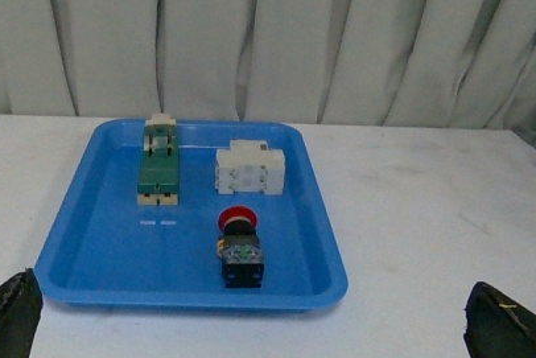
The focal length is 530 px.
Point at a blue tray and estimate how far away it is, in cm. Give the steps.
Location: (120, 264)
Endpoints: (60, 212), (327, 218)
Apparent span = √((327 − 60)² + (218 − 212)²) = 267 px
Actual span ≈ 25.8 cm
Depth = focal length × actual span ÷ apparent span = 530 × 25.8 ÷ 267 = 51.2 cm
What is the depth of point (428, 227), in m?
0.555
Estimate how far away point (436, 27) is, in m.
0.647
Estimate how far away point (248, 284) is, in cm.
46.0
